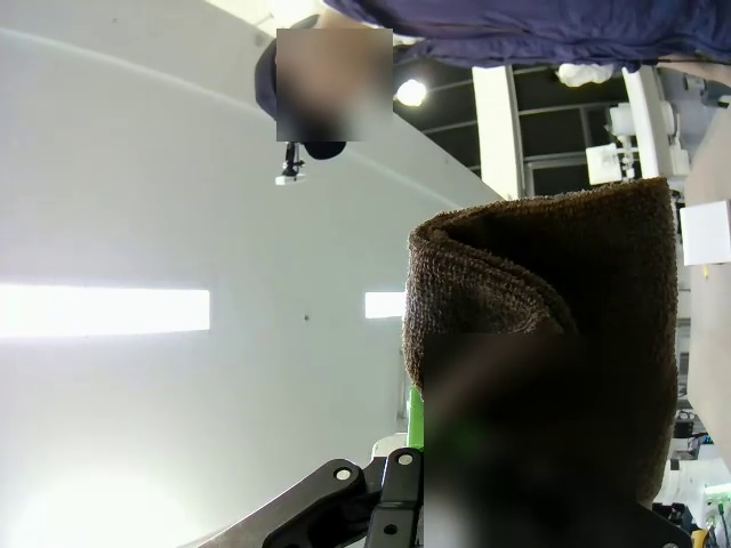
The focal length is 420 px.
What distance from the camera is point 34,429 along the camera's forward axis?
105.2 cm

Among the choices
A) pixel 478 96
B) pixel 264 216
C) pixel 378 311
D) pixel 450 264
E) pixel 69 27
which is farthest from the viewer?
pixel 478 96

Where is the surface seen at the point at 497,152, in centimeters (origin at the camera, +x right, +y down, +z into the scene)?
(206.3, -200.2, 578.9)

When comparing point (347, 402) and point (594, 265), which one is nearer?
point (594, 265)

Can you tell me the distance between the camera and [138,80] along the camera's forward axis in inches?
54.76

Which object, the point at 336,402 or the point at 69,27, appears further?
the point at 336,402

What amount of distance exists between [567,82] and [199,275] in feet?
15.80

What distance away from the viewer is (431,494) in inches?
3.46

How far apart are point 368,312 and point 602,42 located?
2.31 m

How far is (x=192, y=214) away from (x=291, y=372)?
959 mm

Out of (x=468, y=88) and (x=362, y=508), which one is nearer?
(x=362, y=508)

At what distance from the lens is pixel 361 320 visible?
2.63 m

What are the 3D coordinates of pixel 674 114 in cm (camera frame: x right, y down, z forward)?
(332.7, -181.2, 322.5)

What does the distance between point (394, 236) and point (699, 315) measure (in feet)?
7.58

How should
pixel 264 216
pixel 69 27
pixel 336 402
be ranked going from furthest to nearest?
pixel 336 402 > pixel 264 216 > pixel 69 27

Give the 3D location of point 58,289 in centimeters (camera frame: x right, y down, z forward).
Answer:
(-103.7, 1.1, 117.9)

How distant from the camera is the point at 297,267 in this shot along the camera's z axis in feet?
7.13

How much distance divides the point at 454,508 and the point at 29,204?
5.091 feet

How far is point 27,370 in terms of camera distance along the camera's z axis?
106.0 cm

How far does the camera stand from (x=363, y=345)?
2.64 meters

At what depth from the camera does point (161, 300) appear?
1535mm

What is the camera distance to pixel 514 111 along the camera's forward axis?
5746 mm

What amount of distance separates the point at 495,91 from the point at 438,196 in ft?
11.29
